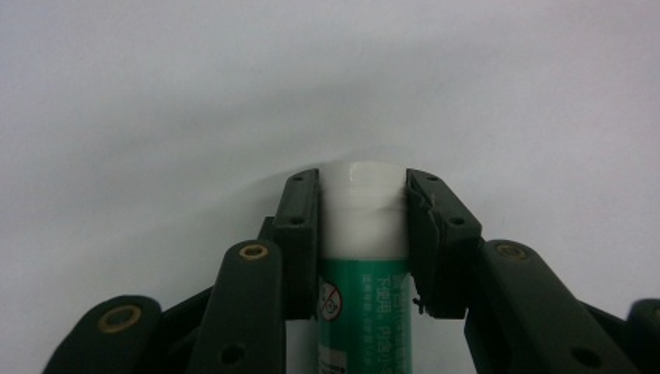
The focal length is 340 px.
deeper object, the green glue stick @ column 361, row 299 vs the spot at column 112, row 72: The spot at column 112, row 72.
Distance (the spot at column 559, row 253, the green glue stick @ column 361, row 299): 3 inches.
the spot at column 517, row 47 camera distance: 5 inches.
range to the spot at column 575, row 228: 4 inches.
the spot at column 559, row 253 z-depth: 4 inches.
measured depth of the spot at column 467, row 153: 5 inches.
